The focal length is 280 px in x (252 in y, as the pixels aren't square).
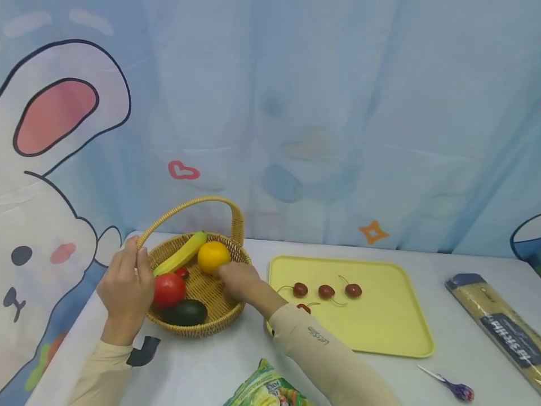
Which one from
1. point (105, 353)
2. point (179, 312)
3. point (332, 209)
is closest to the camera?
point (105, 353)

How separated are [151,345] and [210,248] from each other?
0.246 m

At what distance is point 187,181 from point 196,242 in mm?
162

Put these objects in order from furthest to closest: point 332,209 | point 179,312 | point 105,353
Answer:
point 332,209
point 179,312
point 105,353

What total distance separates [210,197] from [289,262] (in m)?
0.321

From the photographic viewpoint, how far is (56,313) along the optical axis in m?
0.517

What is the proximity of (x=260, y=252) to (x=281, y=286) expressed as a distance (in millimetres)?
137

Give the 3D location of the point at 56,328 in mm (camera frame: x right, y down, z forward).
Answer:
(-438, 289, 513)

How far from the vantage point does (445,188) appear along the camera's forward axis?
0.580 m

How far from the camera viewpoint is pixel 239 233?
0.610 m

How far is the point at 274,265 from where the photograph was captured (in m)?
0.690

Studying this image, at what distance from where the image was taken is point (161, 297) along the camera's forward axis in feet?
1.760

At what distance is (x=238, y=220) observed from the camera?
57.9 centimetres

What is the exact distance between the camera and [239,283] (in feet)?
1.647

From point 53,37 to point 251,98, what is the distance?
341 millimetres

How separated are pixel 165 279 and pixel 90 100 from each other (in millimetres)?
427

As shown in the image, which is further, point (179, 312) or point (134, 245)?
point (179, 312)

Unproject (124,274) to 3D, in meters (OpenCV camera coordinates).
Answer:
(-0.208, 0.114, 0.372)

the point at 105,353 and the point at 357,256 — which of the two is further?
the point at 357,256

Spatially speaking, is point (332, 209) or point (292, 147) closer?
point (292, 147)

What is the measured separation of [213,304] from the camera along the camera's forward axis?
60.5 cm

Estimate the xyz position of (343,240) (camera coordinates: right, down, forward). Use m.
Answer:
(0.187, 0.109, 0.754)

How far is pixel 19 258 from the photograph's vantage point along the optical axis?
434mm
